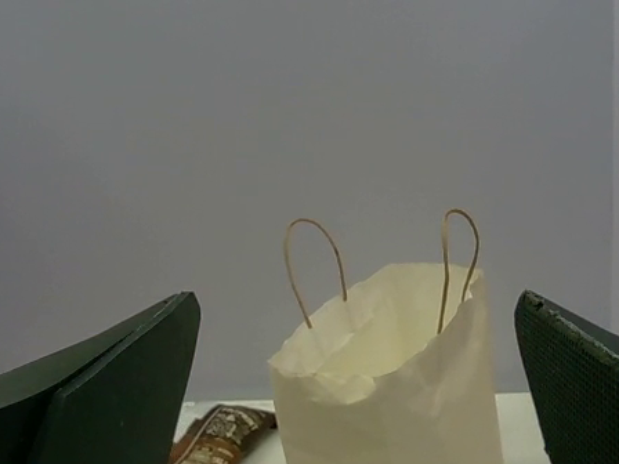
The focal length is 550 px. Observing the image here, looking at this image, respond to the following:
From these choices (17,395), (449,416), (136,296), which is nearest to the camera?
(17,395)

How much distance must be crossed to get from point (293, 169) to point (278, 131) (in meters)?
0.064

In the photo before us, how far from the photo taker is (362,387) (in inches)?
17.22

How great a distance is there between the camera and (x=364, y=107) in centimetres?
83.5

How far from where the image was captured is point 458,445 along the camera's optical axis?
52.0 centimetres

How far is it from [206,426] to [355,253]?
13.86 inches

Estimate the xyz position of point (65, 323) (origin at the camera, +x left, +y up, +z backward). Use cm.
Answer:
(45.5, -17.2, -105.9)

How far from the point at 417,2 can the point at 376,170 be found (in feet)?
0.843

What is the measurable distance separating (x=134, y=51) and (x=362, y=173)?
1.347 ft

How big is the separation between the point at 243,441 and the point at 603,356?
789 millimetres

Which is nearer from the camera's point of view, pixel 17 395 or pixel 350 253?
pixel 17 395

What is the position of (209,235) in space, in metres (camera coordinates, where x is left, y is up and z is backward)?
(0.169, -0.006, -0.949)

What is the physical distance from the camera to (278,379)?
489 mm

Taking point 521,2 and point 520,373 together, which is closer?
point 521,2

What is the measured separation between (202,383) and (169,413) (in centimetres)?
95.2

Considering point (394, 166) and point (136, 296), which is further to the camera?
point (136, 296)

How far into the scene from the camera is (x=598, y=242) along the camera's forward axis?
82.1 cm

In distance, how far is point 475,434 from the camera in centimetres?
55.6

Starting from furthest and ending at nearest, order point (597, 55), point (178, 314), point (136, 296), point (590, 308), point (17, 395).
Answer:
1. point (136, 296)
2. point (590, 308)
3. point (597, 55)
4. point (178, 314)
5. point (17, 395)

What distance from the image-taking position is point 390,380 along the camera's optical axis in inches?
17.00

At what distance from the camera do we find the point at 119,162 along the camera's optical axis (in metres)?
0.943

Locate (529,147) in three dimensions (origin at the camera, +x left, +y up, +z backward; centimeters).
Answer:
(-33.6, 13.0, -80.2)

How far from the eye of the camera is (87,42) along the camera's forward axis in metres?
0.895
